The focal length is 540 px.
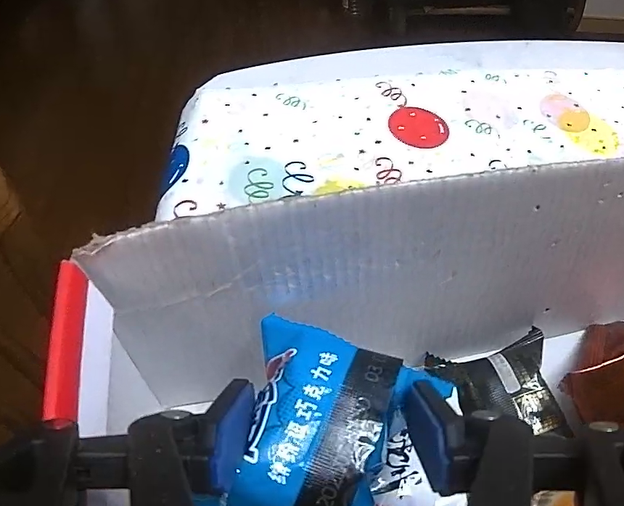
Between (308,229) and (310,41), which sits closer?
(308,229)

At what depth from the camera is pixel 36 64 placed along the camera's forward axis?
2.050 meters

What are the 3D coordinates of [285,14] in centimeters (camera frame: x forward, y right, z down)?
(205.8, -11.4, -97.4)

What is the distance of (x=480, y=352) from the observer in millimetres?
241

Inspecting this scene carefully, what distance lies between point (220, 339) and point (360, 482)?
3.50 inches

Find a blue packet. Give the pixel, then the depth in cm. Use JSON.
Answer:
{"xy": [319, 425], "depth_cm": 13.8}

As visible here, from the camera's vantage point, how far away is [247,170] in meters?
0.340

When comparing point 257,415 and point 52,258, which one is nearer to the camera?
point 257,415

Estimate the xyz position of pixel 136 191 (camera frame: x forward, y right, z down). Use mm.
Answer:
(1428, -481, -171)

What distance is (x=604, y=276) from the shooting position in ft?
0.705

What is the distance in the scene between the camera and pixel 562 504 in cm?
16.6

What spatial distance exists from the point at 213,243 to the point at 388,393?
71 mm

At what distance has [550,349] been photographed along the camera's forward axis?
0.241 metres

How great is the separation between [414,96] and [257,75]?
0.127 meters

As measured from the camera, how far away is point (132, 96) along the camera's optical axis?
5.758 ft

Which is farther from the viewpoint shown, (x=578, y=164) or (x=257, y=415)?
(x=578, y=164)

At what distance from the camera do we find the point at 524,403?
0.639ft

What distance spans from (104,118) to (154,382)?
1.678 meters
